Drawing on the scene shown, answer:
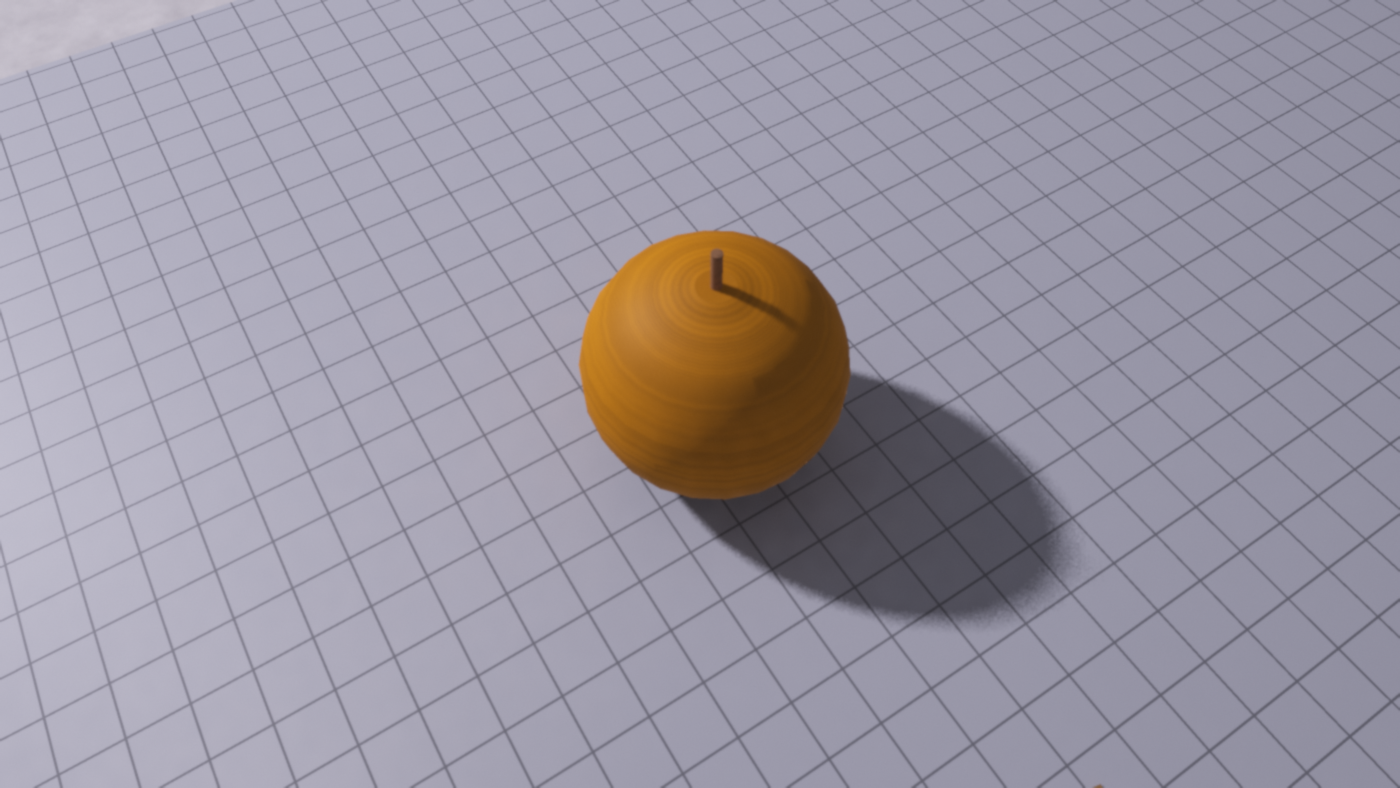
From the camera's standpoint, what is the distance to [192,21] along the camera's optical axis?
336 mm

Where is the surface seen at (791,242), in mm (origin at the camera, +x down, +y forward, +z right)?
(-44, 281, 27)

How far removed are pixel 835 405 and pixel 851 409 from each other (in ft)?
0.137

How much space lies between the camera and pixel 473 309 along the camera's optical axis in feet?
0.878

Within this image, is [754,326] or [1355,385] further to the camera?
[1355,385]

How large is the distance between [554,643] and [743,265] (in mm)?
94

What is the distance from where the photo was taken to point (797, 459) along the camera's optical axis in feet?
0.683

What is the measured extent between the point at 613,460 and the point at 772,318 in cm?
6.6

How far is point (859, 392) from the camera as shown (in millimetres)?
253

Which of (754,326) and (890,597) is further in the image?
(890,597)

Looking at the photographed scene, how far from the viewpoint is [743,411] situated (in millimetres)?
194

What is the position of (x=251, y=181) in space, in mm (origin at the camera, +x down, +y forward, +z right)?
(-65, 294, -137)

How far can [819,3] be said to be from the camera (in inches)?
13.46

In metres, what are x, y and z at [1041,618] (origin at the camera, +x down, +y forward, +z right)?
(0.051, 0.219, 0.078)

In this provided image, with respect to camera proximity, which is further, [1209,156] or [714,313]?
[1209,156]

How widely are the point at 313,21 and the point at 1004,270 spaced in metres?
0.249

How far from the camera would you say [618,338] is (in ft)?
0.658

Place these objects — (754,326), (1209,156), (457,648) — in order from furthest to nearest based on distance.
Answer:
(1209,156), (457,648), (754,326)

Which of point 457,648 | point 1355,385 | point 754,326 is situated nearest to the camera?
point 754,326

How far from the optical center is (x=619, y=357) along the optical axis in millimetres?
200

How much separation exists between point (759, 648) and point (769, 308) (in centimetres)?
7.7

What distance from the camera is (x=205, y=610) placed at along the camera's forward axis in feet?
0.723

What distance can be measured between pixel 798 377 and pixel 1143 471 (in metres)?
0.102
